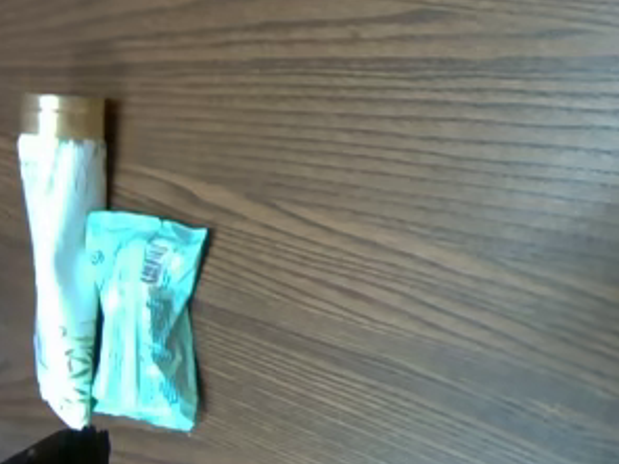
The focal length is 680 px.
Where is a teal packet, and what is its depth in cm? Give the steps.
Pixel: (143, 247)
Edges: (136, 419), (147, 216)
Apparent span = √((147 - 136)² + (419 - 216)²) = 203 px
Actual span ≈ 12.3 cm
Depth = focal length · actual span / apparent span = 680 · 12.3 / 203 = 41.2 cm
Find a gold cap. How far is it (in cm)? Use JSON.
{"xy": [63, 118], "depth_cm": 40.1}
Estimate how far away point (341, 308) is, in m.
0.39
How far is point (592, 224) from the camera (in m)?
0.33
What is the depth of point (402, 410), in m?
0.38
